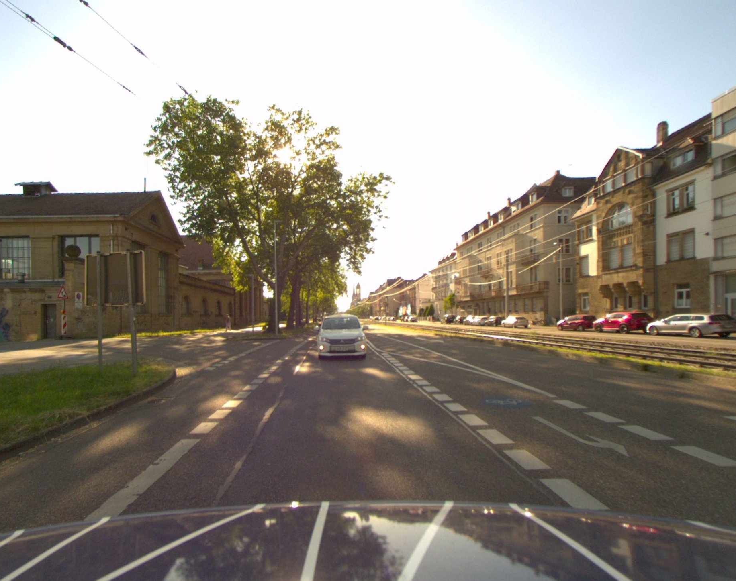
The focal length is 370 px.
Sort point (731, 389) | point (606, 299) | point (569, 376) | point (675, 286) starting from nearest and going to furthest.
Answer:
point (731, 389) → point (569, 376) → point (675, 286) → point (606, 299)

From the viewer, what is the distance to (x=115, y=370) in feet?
29.8

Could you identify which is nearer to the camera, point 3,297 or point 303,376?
point 303,376

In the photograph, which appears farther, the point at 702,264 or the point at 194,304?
the point at 194,304

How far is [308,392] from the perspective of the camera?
751 centimetres

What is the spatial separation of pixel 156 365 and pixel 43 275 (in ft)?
65.1

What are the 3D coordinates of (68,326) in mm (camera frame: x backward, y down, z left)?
(-18068, 1913, 16384)

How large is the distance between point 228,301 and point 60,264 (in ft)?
83.9

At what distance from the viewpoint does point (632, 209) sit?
113 ft

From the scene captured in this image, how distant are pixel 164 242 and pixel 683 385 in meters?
31.9

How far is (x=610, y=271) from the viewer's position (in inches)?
1439

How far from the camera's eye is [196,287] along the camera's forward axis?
36248mm

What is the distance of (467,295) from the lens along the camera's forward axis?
72.6 m

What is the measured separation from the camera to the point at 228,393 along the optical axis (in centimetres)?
750

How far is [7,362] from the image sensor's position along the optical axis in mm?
9675

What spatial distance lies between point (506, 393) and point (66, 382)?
9.22m

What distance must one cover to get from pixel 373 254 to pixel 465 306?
3954 cm

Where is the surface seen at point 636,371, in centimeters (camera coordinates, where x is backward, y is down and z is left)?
(-909, 190, -607)

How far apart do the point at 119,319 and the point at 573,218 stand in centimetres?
4455

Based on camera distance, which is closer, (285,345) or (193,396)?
(193,396)

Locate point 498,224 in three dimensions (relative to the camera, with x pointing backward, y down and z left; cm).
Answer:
(-6060, -1000, -1970)

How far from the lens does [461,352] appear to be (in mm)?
14352

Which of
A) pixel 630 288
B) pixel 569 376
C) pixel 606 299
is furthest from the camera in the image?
pixel 606 299
